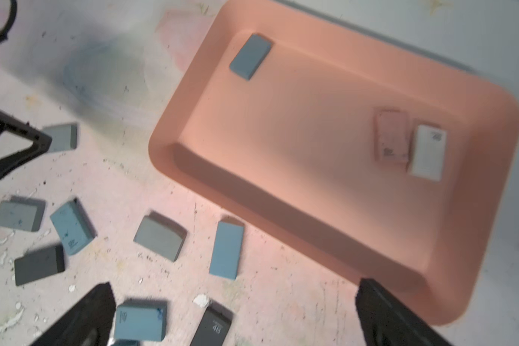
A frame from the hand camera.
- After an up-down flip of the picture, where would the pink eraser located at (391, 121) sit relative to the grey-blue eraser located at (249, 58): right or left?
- right
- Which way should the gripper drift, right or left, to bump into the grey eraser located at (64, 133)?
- left
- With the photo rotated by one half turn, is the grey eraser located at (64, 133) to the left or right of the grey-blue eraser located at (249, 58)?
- right
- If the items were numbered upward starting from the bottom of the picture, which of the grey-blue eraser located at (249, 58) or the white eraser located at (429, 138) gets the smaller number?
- the white eraser
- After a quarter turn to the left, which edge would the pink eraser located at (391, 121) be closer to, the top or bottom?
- top
